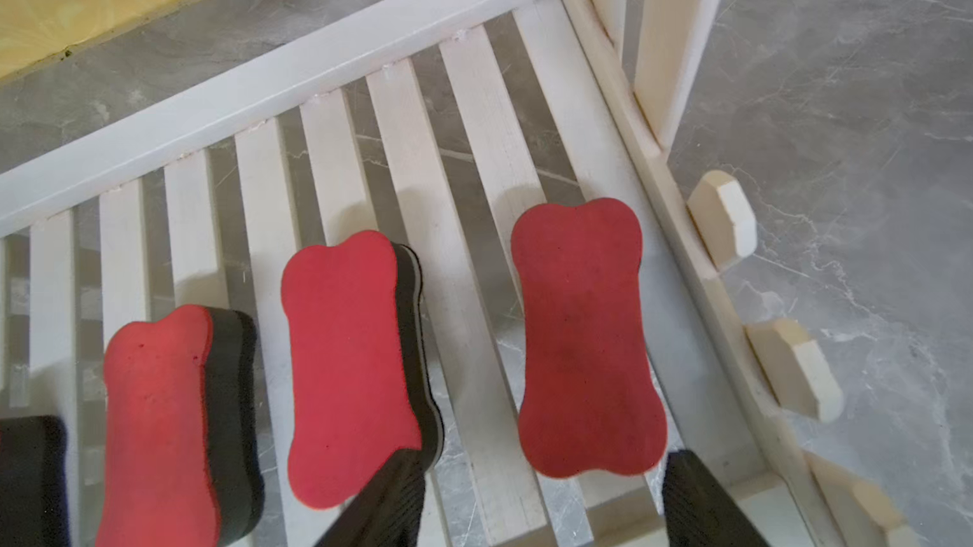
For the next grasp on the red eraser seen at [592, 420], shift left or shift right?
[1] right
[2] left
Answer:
[1]
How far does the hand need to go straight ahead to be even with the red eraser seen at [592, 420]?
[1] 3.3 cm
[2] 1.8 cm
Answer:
[2]
